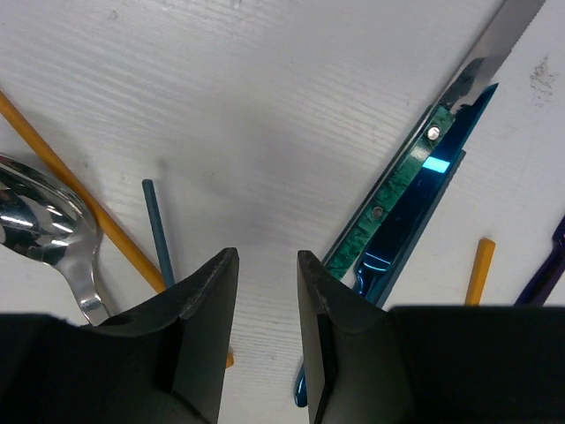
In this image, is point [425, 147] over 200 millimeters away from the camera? No.
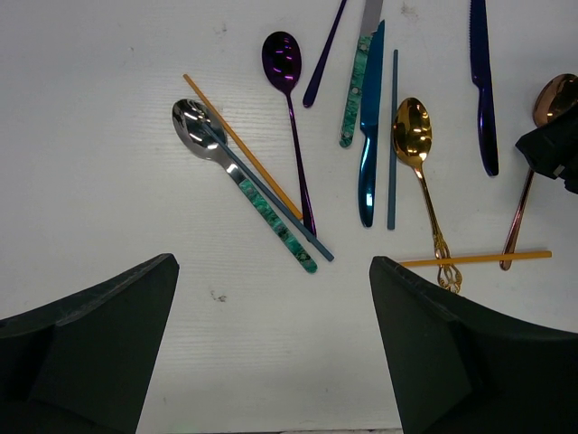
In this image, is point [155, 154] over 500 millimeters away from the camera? No.
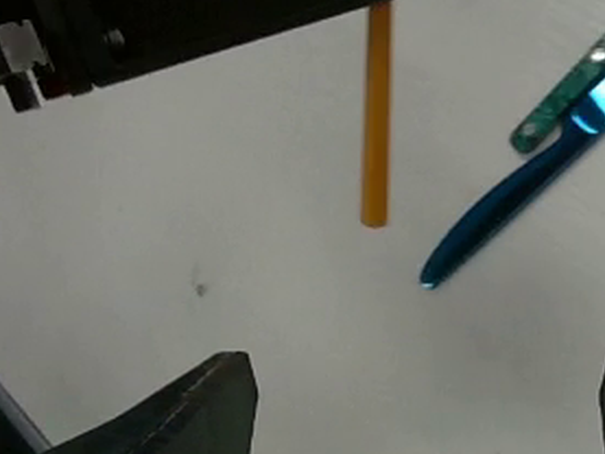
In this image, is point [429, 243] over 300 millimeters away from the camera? Yes.
